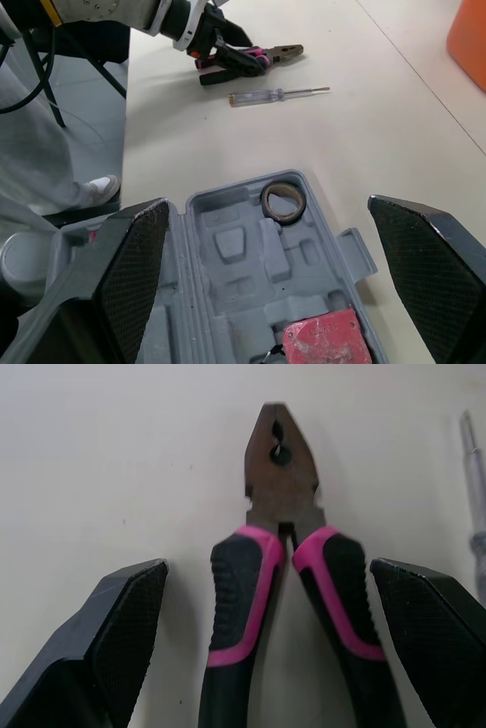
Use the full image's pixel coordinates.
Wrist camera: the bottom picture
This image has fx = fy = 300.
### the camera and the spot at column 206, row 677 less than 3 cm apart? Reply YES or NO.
NO

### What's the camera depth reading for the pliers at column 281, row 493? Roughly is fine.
approximately 10 cm

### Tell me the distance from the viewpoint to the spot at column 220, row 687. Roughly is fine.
approximately 8 cm

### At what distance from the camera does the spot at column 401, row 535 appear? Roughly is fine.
approximately 11 cm

